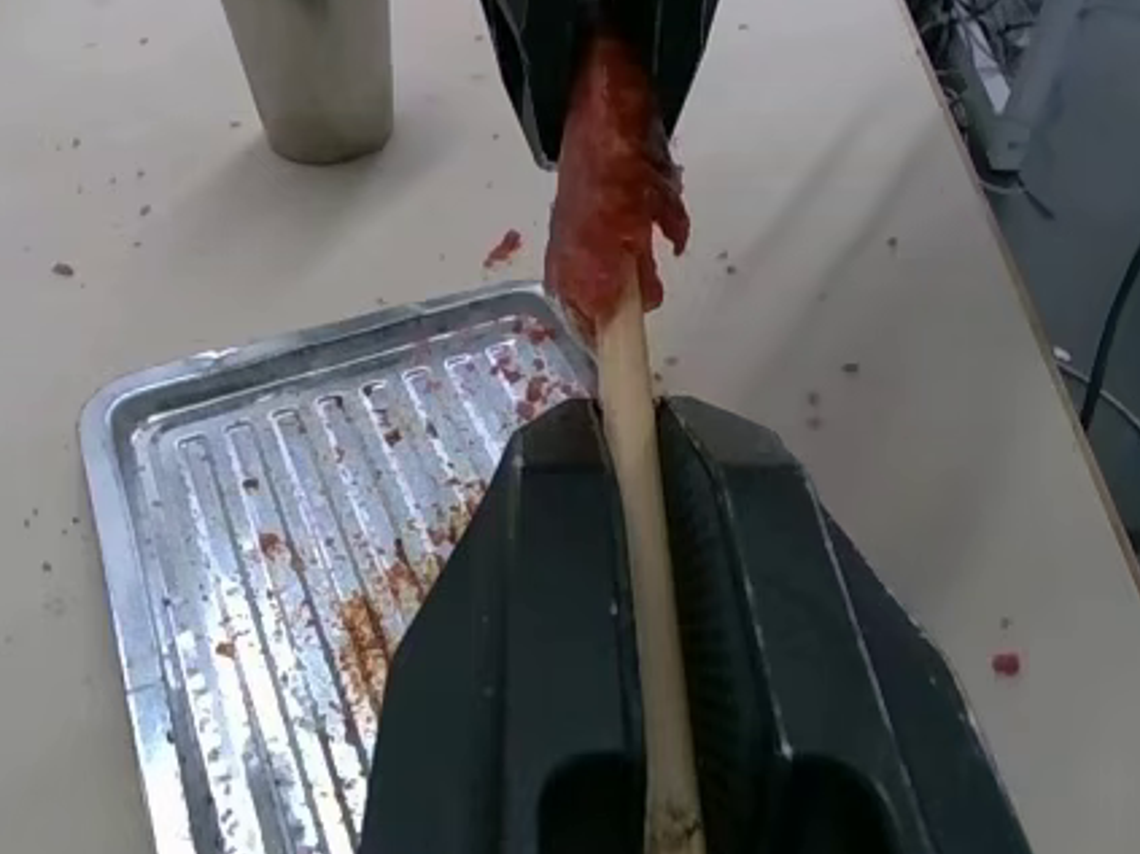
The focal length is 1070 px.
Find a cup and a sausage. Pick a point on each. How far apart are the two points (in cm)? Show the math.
Cup: pixel (308, 4), depth ~ 32.1 cm
Sausage: pixel (607, 192), depth ~ 11.8 cm
Gap across the image ~ 12.0 cm
Depth gap = 32.1 - 11.8 = 20.3 cm
Total distance = sqrt(gap across the image**2 + depth gap**2) = sqrt(12.0**2 + 20.3**2) = 23.6 cm
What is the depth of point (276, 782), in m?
0.210
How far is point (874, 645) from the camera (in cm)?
6.6
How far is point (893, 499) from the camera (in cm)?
26.2
